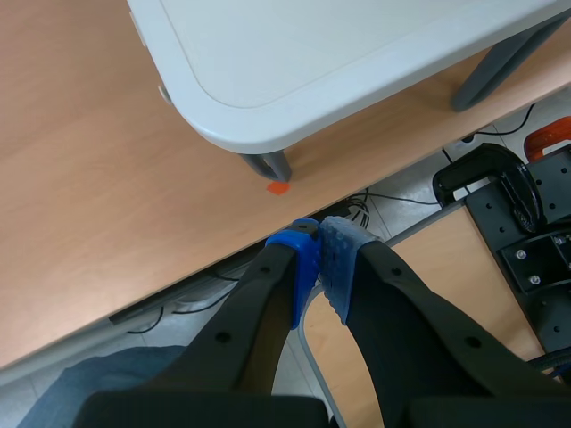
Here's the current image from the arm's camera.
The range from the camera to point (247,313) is 3.0 in.
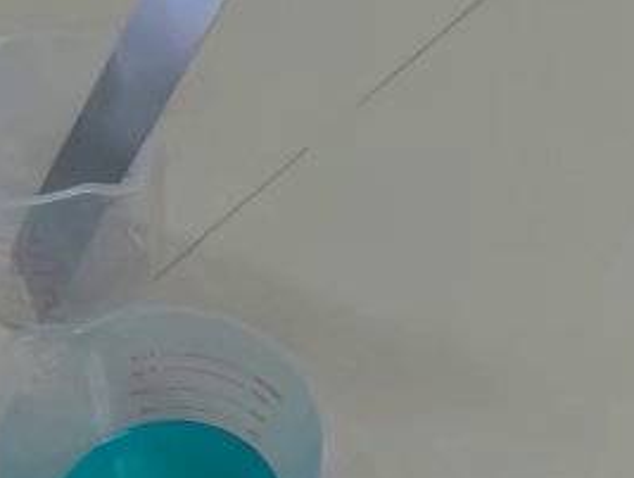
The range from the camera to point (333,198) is 17.2 in.
